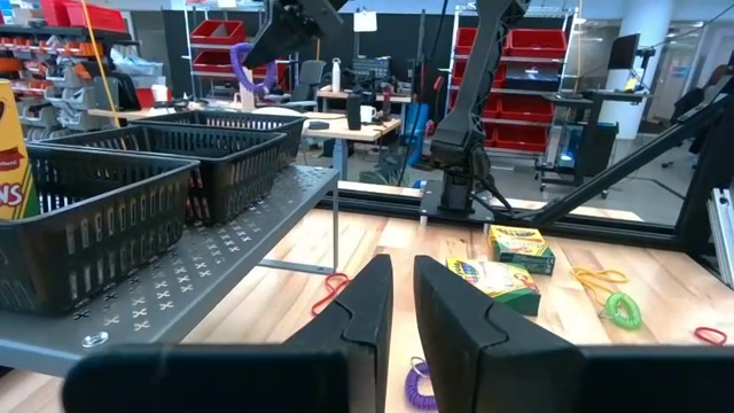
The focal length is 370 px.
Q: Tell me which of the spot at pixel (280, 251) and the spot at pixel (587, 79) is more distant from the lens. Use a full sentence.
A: Between the spot at pixel (280, 251) and the spot at pixel (587, 79), the object deeper in the scene is the spot at pixel (587, 79).
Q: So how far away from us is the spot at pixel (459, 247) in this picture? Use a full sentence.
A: Looking through the camera, the spot at pixel (459, 247) is about 0.57 metres away.
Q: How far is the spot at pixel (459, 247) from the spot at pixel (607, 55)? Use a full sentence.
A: As the crow flies, the spot at pixel (459, 247) to the spot at pixel (607, 55) is 3.92 metres.
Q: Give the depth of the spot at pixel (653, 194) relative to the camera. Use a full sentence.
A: The spot at pixel (653, 194) lies at roughly 3.25 metres from the camera.
